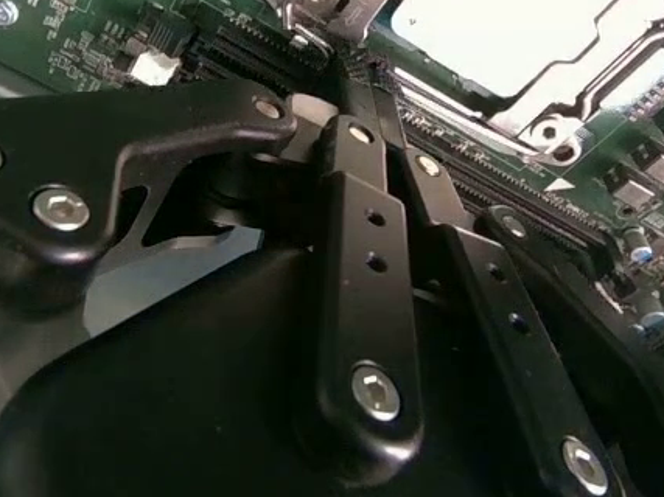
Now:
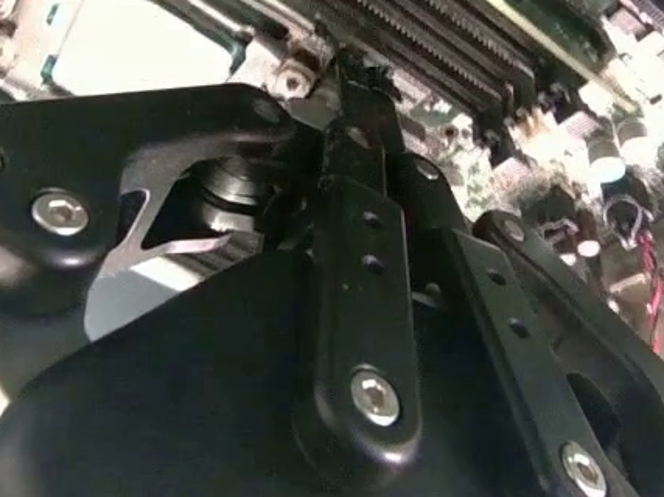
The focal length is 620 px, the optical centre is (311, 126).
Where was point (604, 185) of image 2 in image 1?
out of view
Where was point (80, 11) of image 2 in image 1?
out of view
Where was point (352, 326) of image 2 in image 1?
on the gripper
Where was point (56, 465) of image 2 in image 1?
on the gripper
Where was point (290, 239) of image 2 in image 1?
on the gripper
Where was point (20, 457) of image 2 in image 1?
on the gripper
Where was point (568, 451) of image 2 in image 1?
on the gripper
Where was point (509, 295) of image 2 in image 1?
on the gripper
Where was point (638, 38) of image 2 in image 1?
out of view
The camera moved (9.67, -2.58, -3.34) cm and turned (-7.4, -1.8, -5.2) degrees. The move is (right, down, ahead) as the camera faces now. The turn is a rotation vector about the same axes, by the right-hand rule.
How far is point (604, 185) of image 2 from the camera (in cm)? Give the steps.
Match in image 1: out of view, so can't triangulate
Estimated depth ≈ 17.1 cm
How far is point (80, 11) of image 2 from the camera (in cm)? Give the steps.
Match in image 1: out of view, so can't triangulate
Estimated depth ≈ 15.3 cm
